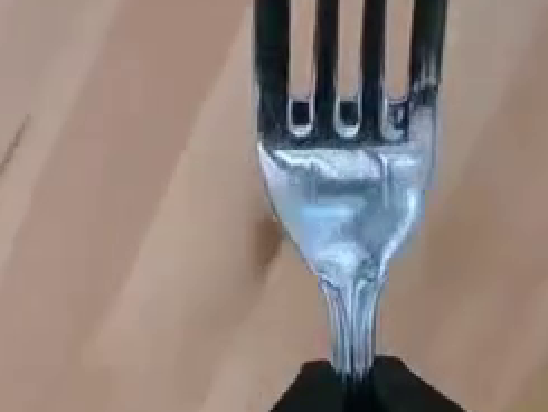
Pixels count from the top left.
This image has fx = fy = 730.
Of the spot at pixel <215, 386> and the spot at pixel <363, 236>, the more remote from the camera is the spot at pixel <215, 386>.
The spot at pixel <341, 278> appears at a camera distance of 4 in.
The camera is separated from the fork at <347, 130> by 4 in.
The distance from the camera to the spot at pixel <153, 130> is 10 in.
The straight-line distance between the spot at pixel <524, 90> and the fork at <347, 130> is 6 in.
